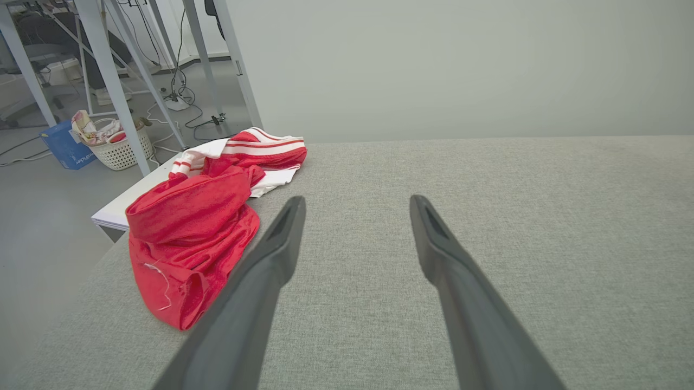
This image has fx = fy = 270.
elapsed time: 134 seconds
Prompt: Distance of pixel (x=151, y=85) relative to the spot at (x=189, y=227)? A rough figure will do. Reply in plain English.
Response: Going straight from the spot at (x=189, y=227) to pixel (x=151, y=85) covers 117 cm.

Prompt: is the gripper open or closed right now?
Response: the gripper is open.

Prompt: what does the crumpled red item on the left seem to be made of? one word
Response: fabric

Prompt: From the camera, how far is pixel (x=634, y=197)? A rough figure will do. Reply in plain English.
Response: From the lens, pixel (x=634, y=197) is about 29 cm away.

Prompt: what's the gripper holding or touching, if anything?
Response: it isn't holding anything between its fingers.

Prompt: Give the 3D distance separating pixel (x=137, y=81) and pixel (x=479, y=168). A rough figure will do. Reply in plain English.
Response: Straight-line distance, pixel (x=137, y=81) to pixel (x=479, y=168): 256 cm.

Prompt: Give the depth of the spot at (x=189, y=227) relative to the camera. A rough figure will do. Reply in plain English.
Response: The photo places the spot at (x=189, y=227) at a depth of 26 cm.

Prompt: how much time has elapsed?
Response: 134 seconds have elapsed.

